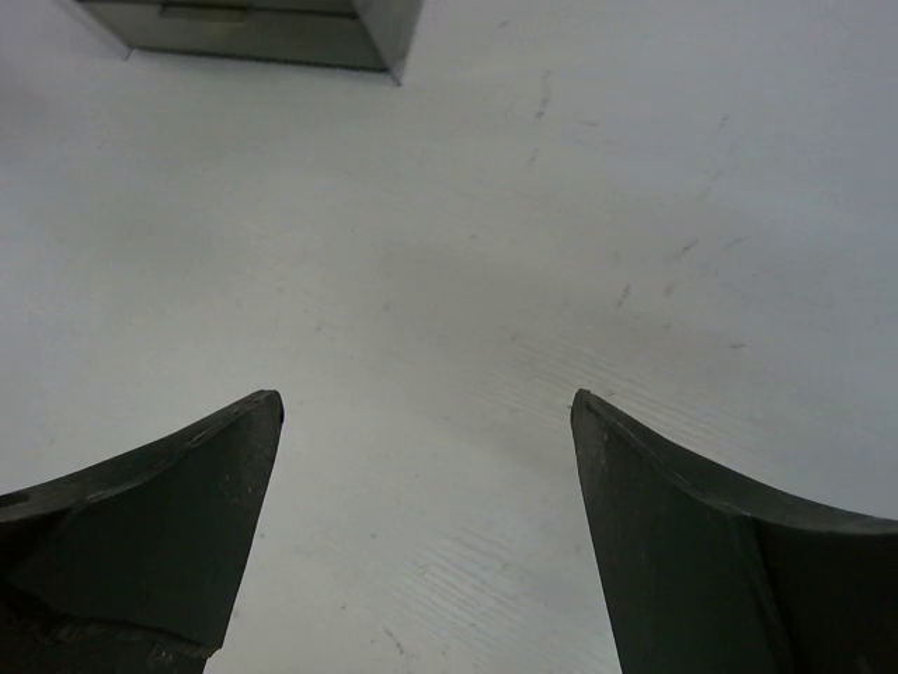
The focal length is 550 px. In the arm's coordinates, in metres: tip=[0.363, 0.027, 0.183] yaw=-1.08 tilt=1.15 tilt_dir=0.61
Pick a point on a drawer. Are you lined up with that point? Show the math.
Drawer: pixel (222, 31)
Spot straight below the gripper: (512, 447)
Error right in the picture ≈ -0.189 m
Error up in the picture ≈ 0.280 m
Picture right, in the arm's axes = (cos(yaw), sin(yaw)) = (cos(-1.08), sin(-1.08)) = (0.471, -0.882)
Picture up, in the arm's axes = (-sin(yaw), cos(yaw)) = (0.882, 0.471)
Move = error right × picture right + error up × picture up = -0.189 × (0.471, -0.882) + 0.280 × (0.882, 0.471) = (0.158, 0.299) m
Goal = tip + move = (0.363, 0.027) + (0.158, 0.299) = (0.521, 0.326) m
Length of the move = √(0.158² + 0.299²) = 0.338 m
Lined up (within 0.02 m)? 0.338 ≥ 0.02, so no
